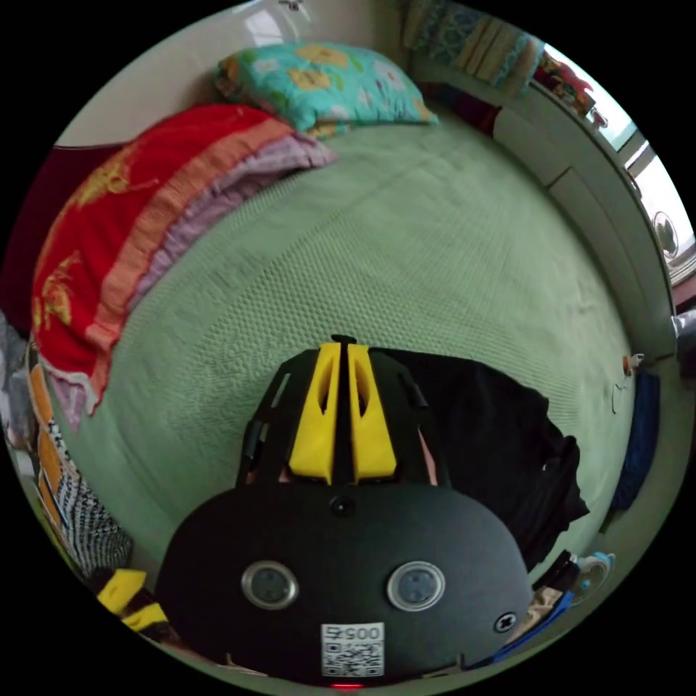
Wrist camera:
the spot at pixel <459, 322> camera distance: 23.8 cm
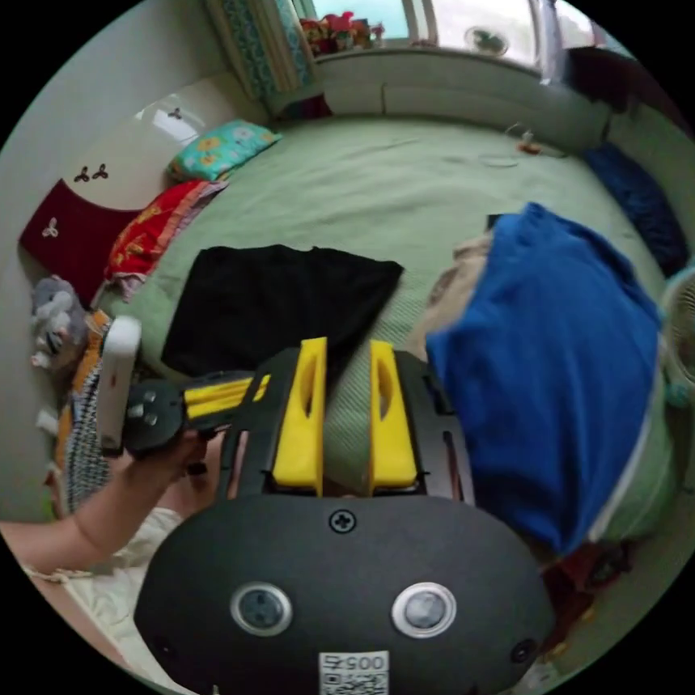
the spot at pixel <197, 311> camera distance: 50.1 cm
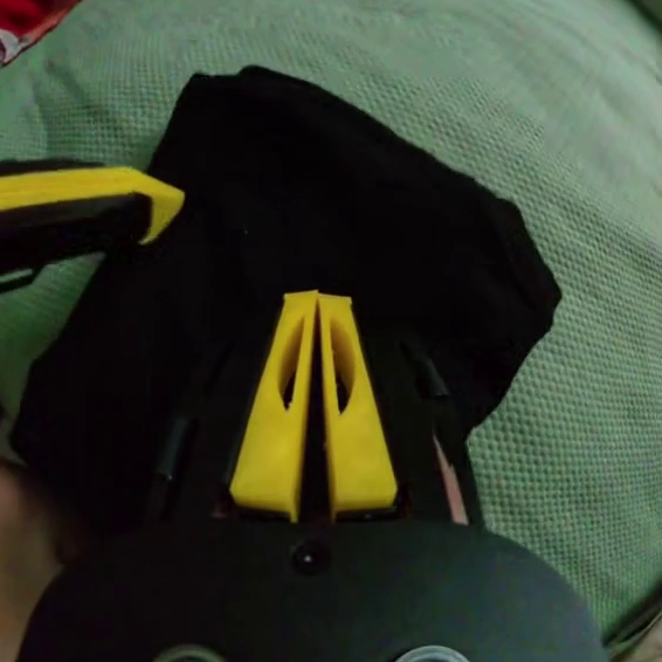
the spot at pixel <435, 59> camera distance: 22.9 cm
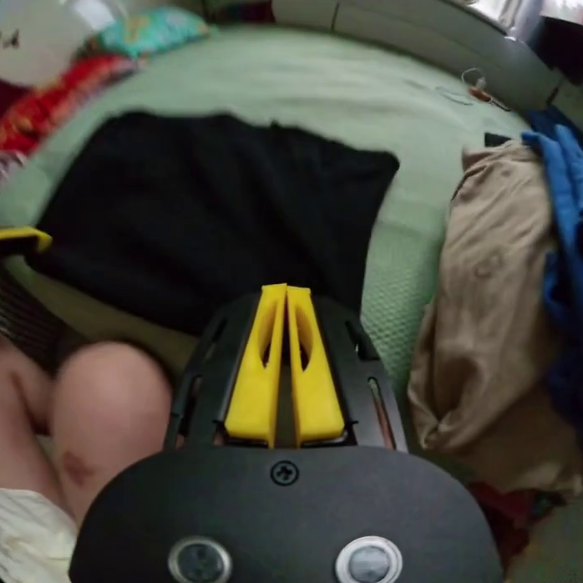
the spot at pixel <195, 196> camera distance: 26.6 cm
